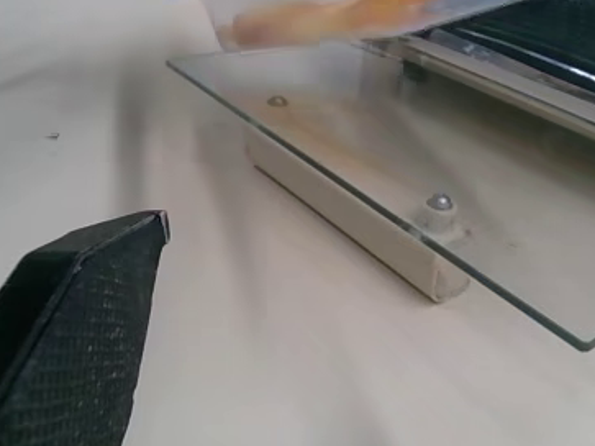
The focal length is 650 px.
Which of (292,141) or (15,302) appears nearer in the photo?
(15,302)

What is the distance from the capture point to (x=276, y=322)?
8.36 inches

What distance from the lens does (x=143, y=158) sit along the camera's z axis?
31.2cm

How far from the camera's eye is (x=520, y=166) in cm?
29.6

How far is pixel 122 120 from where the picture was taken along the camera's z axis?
13.76 inches

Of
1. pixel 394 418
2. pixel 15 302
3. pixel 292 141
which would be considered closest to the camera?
pixel 15 302

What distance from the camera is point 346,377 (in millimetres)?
191

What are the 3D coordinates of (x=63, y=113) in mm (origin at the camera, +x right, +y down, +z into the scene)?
(-124, -59, 357)

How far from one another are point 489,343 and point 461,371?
0.050 feet

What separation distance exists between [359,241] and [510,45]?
202mm

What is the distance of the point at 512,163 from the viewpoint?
0.300 meters

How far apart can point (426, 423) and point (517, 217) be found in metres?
0.114

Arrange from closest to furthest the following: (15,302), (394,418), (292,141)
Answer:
(15,302) → (394,418) → (292,141)

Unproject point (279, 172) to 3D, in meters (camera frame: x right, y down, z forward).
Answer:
(-0.007, -0.022, 0.285)

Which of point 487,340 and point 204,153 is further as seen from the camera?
point 204,153

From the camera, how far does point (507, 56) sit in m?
0.359

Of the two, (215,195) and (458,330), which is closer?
(458,330)

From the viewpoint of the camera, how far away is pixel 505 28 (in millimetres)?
399

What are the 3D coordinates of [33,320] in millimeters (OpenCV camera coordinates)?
(-26, 10, 68)

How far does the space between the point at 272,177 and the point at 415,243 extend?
0.089 m

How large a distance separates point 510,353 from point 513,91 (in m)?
0.174

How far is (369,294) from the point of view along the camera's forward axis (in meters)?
0.223

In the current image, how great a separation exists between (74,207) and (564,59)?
26.8 cm
